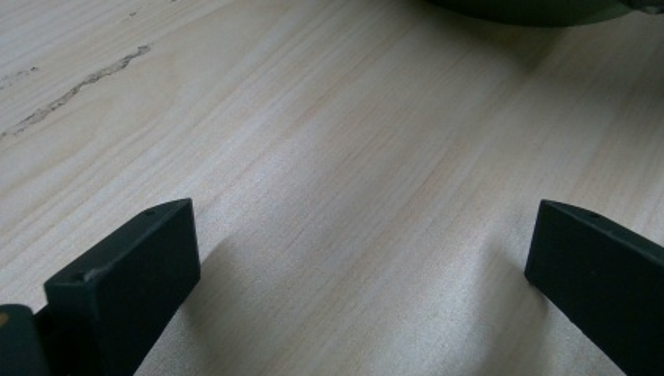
Q1. From the camera, how far is the spot at pixel (x=414, y=121)?
A1. about 12 centimeters

Q2. Measure the straight-line distance from the spot at pixel (x=414, y=121) to the spot at pixel (x=564, y=116).
A2. about 6 centimeters

Q3. How far from the camera would you say the spot at pixel (x=299, y=256) is?
A3. about 10 centimeters

Q4. Need the farther of the spot at pixel (x=494, y=126) and the spot at pixel (x=354, y=309) from the camera.
A4. the spot at pixel (x=494, y=126)

Q5. Depth of the spot at pixel (x=526, y=36) from the viewer?
A5. about 14 centimeters

